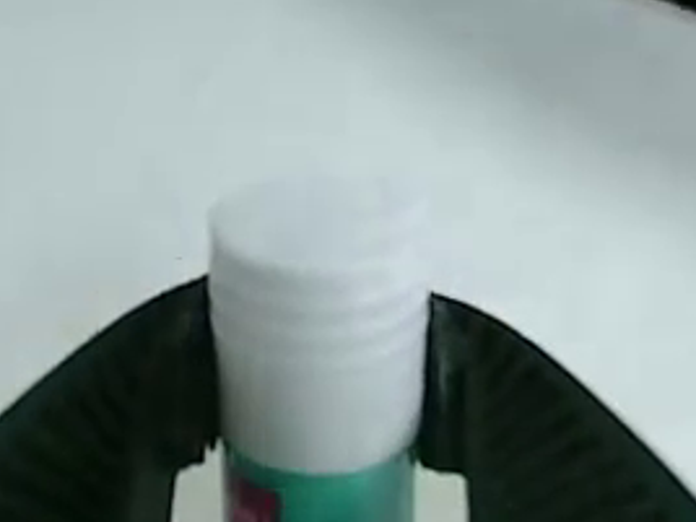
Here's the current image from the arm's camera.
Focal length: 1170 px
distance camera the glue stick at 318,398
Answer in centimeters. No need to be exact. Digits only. 12
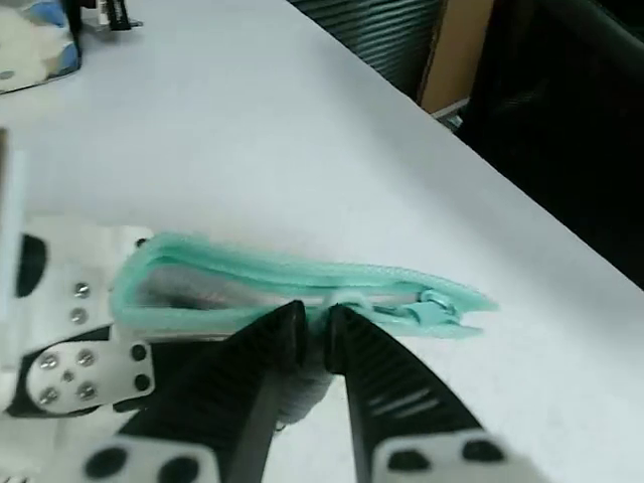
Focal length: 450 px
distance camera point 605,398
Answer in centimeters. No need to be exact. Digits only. 39
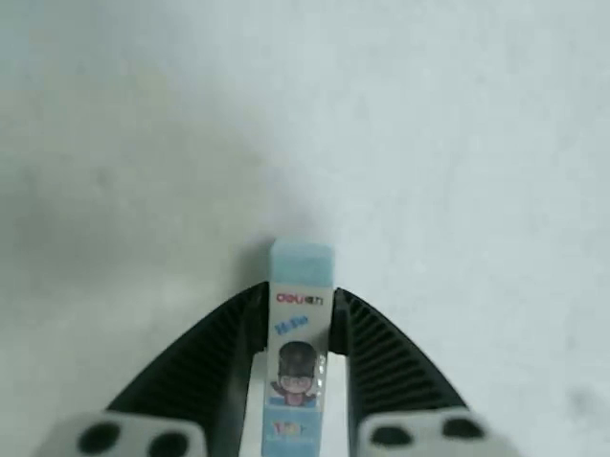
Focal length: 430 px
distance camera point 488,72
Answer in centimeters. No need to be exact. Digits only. 13
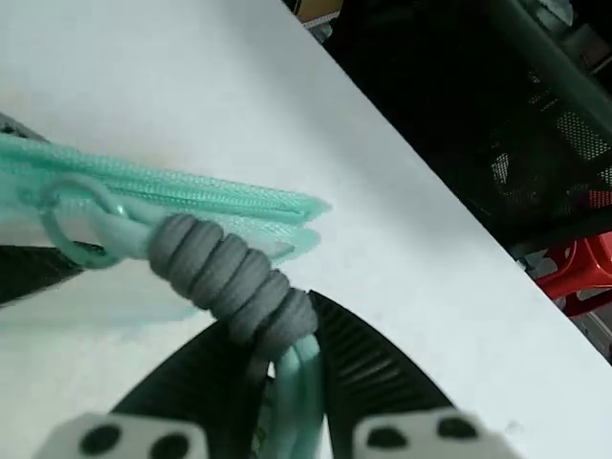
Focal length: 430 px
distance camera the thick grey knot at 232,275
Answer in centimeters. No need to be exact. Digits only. 10
